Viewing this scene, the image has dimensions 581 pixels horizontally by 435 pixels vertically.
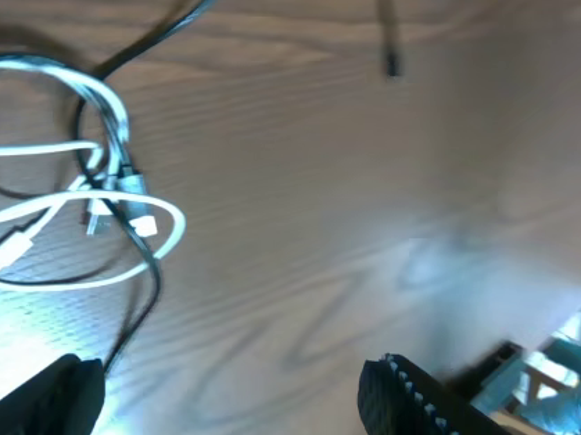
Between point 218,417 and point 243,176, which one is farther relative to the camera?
point 218,417

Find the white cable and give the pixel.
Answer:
(15, 151)

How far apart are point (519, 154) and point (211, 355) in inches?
16.76

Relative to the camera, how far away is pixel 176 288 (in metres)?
0.282

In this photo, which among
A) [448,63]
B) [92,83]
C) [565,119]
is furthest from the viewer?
[565,119]

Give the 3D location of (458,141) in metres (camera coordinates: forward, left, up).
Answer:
(0.459, -0.160, 0.073)

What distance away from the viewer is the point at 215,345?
311 millimetres

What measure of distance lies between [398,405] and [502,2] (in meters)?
0.484

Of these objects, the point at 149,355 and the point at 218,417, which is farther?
the point at 218,417

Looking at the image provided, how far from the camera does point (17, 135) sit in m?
0.206

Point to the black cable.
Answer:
(151, 272)

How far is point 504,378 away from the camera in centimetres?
58.0

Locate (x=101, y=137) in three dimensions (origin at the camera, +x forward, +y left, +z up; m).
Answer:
(0.234, 0.102, 0.043)

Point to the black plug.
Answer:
(132, 186)

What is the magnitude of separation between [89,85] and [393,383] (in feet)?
0.632

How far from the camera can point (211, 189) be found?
285mm

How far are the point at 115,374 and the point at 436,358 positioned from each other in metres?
0.368

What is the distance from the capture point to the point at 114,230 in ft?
0.812

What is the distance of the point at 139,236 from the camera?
256 millimetres

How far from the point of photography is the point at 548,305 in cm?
69.2
